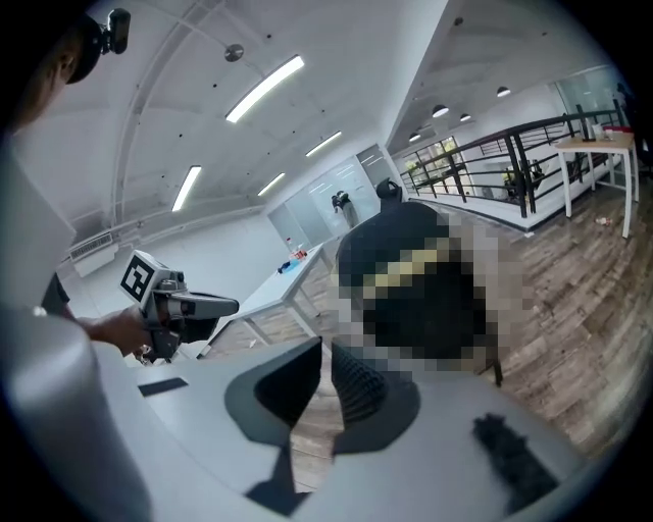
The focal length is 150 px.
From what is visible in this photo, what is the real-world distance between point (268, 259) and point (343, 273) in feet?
17.959

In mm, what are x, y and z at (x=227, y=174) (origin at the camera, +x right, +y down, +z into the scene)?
(-3082, -2633, 3720)

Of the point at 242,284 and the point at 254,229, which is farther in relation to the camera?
the point at 254,229

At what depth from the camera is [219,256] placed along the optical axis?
3.927m

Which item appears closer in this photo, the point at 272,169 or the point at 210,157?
the point at 210,157

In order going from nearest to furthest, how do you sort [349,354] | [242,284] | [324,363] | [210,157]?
[349,354] < [324,363] < [210,157] < [242,284]

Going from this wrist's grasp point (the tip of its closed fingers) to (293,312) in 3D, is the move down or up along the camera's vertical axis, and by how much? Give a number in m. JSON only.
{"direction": "down", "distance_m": 0.235}

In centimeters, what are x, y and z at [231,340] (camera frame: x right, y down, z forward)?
(-194.1, 152.5, 252.0)

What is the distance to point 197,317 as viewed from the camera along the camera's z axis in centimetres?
17.6

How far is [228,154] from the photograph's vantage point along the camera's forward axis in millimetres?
3013

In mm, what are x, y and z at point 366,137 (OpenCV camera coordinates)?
(1237, -4220, 4233)

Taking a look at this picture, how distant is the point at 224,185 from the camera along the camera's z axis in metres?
4.078

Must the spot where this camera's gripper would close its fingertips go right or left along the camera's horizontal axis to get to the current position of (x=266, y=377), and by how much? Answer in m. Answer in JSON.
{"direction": "left", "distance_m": 0.021}

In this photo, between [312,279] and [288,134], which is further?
[288,134]

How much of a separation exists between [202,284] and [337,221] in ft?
15.654

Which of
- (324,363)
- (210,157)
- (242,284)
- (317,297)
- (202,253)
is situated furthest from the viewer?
(242,284)

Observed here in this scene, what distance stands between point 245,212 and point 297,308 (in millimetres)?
5647

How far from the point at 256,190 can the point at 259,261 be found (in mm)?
2937

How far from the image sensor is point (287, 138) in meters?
3.858

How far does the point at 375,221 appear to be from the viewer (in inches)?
21.09

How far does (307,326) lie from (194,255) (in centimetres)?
426.0

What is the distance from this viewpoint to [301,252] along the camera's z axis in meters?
1.253

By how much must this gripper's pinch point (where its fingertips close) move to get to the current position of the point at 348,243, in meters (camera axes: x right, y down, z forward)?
(0.074, -0.123, 0.442)

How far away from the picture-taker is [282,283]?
3.291 feet

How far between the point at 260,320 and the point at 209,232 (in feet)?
10.784

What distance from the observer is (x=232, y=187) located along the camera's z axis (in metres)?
4.517

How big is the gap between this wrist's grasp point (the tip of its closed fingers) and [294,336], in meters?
1.867
